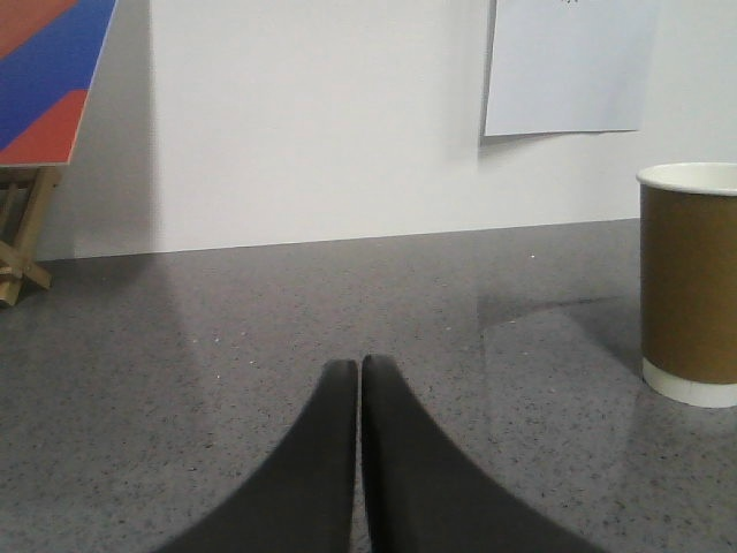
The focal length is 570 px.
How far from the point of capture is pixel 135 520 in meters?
0.268

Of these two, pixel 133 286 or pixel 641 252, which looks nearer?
pixel 641 252

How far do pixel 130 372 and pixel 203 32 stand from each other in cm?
38.4

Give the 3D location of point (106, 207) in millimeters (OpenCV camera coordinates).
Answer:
(-288, -50, 664)

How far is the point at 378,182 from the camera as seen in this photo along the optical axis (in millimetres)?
693

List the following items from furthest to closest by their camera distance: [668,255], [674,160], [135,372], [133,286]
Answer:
[674,160] > [133,286] > [135,372] > [668,255]

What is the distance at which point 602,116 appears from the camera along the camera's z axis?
68.5 centimetres

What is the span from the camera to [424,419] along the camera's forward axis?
0.090m

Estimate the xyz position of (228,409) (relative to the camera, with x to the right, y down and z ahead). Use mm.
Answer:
(-78, 98, 355)

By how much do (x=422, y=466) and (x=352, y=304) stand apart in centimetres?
43.3

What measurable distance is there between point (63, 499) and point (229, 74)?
0.473 meters

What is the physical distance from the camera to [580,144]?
0.699m

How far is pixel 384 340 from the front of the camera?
1.433 ft

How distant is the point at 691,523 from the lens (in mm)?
253

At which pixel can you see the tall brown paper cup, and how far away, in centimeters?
[690, 282], 31.9 centimeters

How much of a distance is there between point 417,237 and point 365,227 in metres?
0.066

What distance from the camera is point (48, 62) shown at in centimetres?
44.8

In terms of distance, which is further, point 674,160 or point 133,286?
point 674,160
